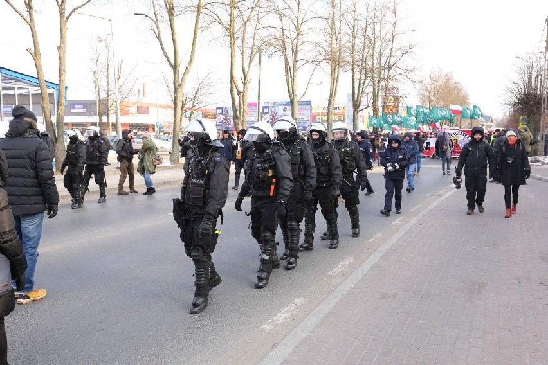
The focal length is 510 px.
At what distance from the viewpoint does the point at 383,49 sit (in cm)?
3909

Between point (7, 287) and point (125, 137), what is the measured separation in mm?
11026

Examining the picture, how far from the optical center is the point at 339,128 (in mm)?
8719

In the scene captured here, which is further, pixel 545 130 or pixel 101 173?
pixel 545 130

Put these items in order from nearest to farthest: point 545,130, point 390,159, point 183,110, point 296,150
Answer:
point 296,150 → point 390,159 → point 545,130 → point 183,110

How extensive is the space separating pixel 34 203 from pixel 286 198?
8.39 feet

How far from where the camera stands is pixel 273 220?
5.57 m

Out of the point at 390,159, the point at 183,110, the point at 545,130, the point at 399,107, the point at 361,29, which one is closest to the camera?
the point at 390,159

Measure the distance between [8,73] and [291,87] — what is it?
622 inches

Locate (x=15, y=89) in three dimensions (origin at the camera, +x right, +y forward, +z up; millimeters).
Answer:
(-11661, 23031, 4226)

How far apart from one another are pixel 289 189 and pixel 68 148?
7.29m

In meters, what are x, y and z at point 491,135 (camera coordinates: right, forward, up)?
(11.72, 27.53, 2.52)

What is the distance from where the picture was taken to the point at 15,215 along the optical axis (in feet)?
16.4

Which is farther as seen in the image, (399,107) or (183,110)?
(399,107)

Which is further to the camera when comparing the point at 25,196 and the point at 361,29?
the point at 361,29

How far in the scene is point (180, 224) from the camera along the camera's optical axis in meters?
4.87

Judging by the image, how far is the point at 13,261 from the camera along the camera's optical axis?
3258 mm

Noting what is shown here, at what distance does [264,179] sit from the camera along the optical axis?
551 centimetres

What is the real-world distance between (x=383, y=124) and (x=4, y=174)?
40.8 meters

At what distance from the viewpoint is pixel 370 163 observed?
43.5ft

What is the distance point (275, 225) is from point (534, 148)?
3041cm

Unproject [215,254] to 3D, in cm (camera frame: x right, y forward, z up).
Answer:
(-81, 699, -99)

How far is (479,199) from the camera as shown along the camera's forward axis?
1070 cm
